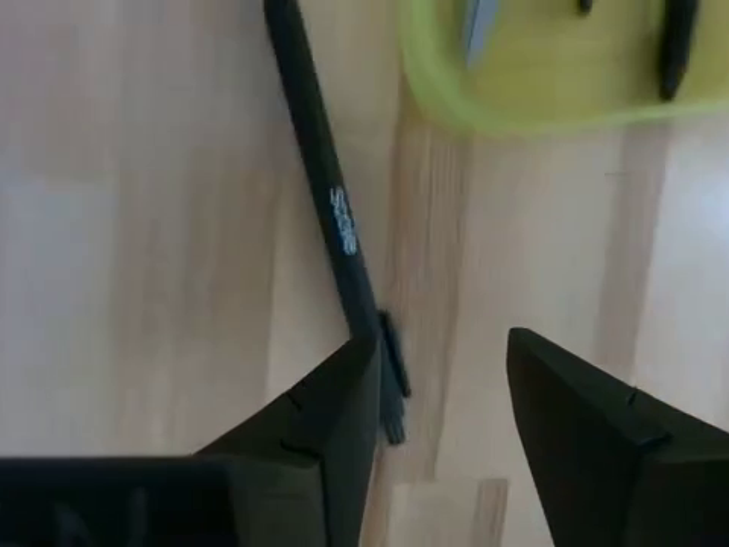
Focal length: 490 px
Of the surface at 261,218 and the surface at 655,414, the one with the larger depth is the surface at 261,218.
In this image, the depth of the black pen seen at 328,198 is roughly 14.5 cm.
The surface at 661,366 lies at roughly 17.9 cm from the camera.
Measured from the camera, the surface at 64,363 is 14.6 cm away.
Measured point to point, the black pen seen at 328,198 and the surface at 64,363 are 8.8 cm apart.
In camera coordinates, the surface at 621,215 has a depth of 16.6 cm.
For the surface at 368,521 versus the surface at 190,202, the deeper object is the surface at 368,521.
